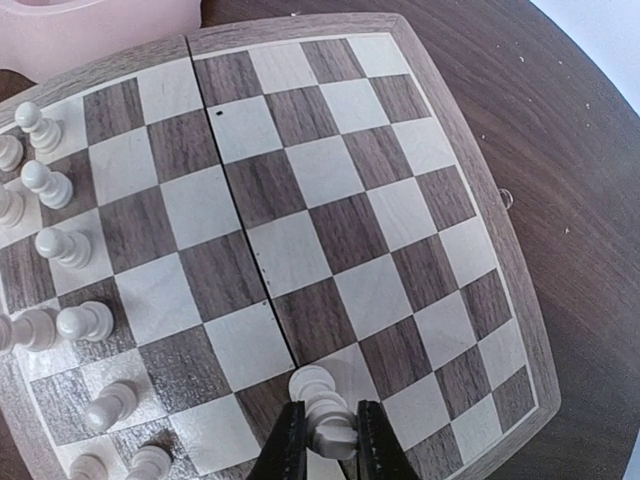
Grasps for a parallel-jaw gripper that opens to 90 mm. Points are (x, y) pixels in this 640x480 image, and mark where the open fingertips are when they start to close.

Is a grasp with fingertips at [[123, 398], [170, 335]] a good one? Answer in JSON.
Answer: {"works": false, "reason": "misses"}

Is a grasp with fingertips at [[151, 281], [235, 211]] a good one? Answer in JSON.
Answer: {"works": false, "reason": "misses"}

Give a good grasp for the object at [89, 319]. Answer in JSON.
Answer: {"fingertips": [[89, 276], [101, 366]]}

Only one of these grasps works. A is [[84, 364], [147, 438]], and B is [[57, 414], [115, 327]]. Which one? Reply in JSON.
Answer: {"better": "A", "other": "slips"}

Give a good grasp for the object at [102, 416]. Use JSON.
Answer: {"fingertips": [[83, 368], [148, 434]]}

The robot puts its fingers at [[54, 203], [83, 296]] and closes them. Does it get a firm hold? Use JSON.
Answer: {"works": false, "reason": "blocked"}

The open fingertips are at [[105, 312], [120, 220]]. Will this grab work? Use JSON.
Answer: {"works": false, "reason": "misses"}

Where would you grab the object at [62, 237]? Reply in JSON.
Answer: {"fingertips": [[58, 293], [85, 208]]}

